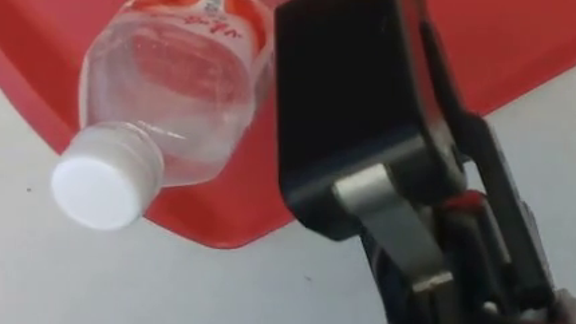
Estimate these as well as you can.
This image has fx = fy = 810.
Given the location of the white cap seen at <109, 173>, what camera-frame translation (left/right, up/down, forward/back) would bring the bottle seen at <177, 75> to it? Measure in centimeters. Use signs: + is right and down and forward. (-1.4, 3.8, -3.6)
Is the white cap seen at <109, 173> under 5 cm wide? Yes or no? Yes.
